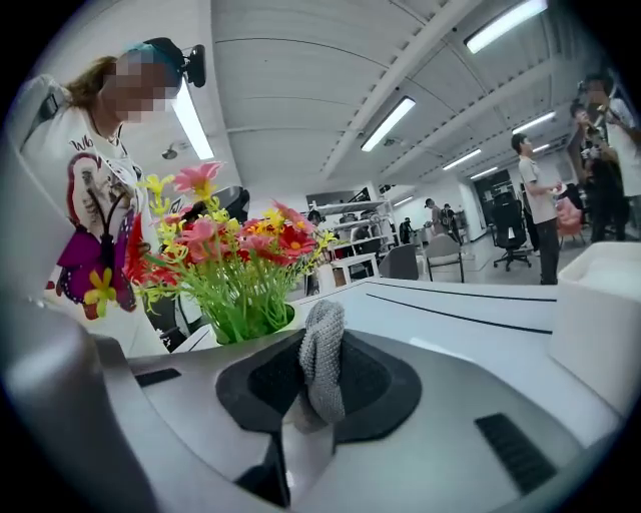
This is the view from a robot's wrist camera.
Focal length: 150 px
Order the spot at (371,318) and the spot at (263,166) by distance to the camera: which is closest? Closer: the spot at (371,318)
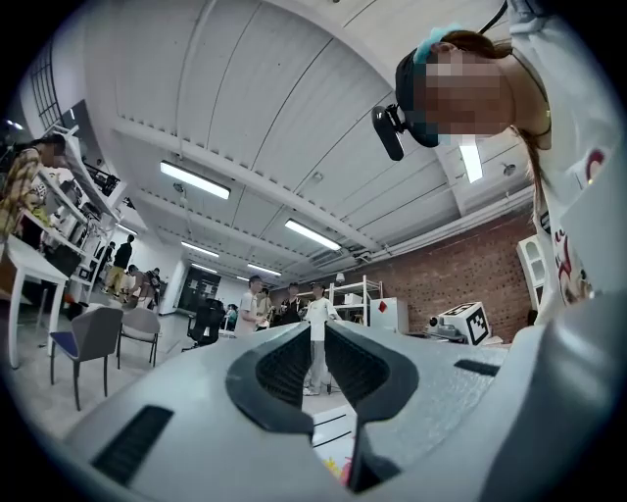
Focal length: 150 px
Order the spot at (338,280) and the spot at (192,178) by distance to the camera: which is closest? Closer: the spot at (192,178)
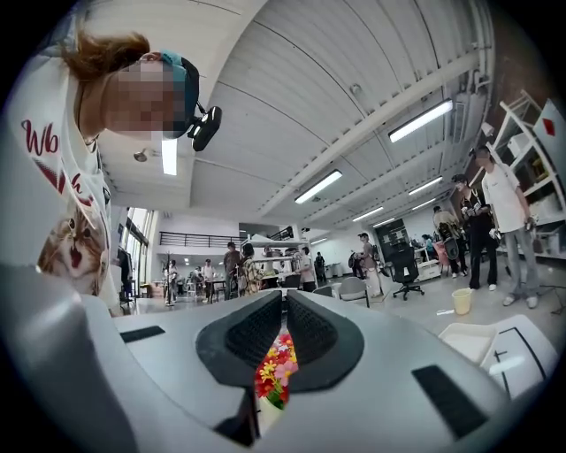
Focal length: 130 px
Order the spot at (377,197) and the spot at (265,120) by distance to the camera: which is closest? Closer: the spot at (265,120)
